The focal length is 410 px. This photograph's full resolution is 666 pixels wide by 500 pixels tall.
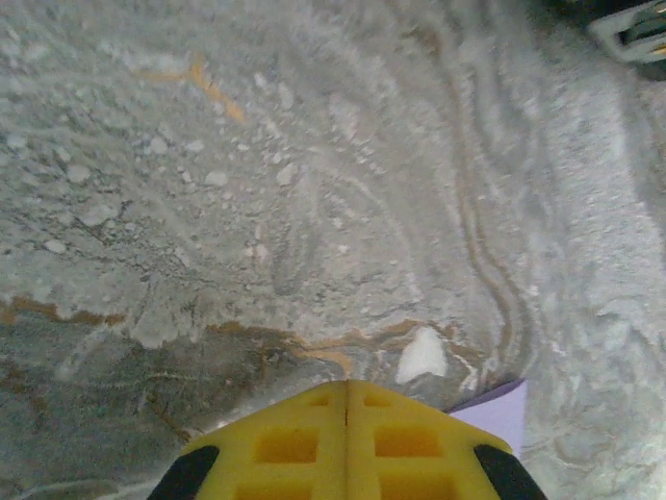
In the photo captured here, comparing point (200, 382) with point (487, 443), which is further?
point (200, 382)

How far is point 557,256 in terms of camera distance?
0.160 metres

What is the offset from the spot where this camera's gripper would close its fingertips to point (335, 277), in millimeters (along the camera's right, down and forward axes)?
(-2, -28, 12)

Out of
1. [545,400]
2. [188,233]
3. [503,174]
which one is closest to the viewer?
[188,233]

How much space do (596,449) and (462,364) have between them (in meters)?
0.133

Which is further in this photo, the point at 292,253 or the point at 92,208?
the point at 292,253

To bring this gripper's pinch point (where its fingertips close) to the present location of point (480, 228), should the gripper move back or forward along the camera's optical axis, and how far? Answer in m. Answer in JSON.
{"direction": "forward", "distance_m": 0.039}

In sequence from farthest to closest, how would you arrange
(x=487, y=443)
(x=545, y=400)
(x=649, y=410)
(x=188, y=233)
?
1. (x=649, y=410)
2. (x=545, y=400)
3. (x=188, y=233)
4. (x=487, y=443)

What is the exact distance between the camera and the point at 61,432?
7.7 centimetres

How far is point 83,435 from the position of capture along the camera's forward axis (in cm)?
7.9

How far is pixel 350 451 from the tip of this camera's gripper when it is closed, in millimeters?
31

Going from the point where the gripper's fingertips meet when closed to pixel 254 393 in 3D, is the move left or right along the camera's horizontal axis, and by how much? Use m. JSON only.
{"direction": "left", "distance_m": 0.021}

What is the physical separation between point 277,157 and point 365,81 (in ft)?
0.100

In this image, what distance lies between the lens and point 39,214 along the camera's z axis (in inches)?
2.76

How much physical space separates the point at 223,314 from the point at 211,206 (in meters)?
0.024

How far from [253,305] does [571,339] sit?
0.149 metres

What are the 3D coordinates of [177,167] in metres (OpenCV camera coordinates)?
(-0.032, -0.017, 0.081)

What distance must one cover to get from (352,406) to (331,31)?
8.2 centimetres

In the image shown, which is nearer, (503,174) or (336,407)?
(336,407)

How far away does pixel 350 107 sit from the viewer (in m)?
0.099

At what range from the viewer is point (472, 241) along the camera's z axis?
0.131 metres

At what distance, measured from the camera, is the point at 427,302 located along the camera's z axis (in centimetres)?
12.5

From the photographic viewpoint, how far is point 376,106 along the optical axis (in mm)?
104

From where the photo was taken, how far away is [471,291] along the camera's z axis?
0.443 ft

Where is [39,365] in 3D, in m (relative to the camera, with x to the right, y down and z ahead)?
(-0.055, 0.021, 0.074)

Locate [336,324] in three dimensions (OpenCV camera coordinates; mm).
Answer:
(0, 19, 108)

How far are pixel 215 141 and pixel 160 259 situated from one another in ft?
0.088
